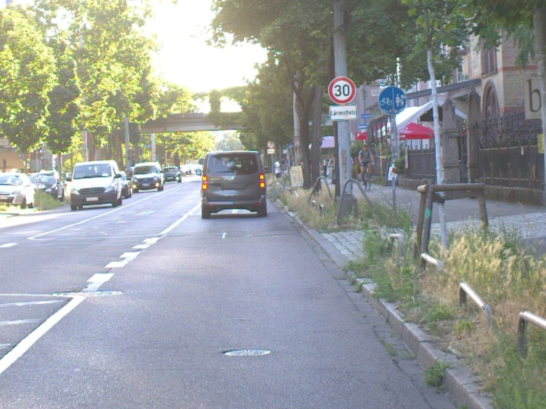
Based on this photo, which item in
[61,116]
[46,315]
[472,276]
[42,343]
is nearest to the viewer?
[42,343]

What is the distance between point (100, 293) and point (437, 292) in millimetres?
5102

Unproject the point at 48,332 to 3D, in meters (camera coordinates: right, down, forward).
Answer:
(-1.99, 1.14, 14.89)

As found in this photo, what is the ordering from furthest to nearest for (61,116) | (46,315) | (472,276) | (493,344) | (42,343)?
(61,116) > (46,315) > (472,276) > (42,343) > (493,344)

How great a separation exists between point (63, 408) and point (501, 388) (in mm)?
2647

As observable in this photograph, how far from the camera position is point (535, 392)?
9010mm

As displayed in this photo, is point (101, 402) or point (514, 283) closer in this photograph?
point (101, 402)

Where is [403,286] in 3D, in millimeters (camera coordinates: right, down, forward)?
(1258, 788, 16202)

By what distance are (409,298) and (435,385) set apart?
4269 mm

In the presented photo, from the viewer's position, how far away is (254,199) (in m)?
46.6

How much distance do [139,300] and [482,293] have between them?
557 centimetres

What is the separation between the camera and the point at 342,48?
3877 cm

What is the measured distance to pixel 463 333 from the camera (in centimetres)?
1274

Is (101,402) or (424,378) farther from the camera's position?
(424,378)

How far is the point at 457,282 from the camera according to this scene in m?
15.1

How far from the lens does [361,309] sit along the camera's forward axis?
54.9 ft

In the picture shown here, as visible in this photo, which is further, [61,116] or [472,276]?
[61,116]

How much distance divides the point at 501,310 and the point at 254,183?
33380mm

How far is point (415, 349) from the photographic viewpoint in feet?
44.8

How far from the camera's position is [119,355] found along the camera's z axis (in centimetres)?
1311

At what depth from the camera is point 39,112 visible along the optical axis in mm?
74977

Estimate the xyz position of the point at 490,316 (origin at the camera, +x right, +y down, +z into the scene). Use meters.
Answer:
(1.71, 0.88, 13.31)

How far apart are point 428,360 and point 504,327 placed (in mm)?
994
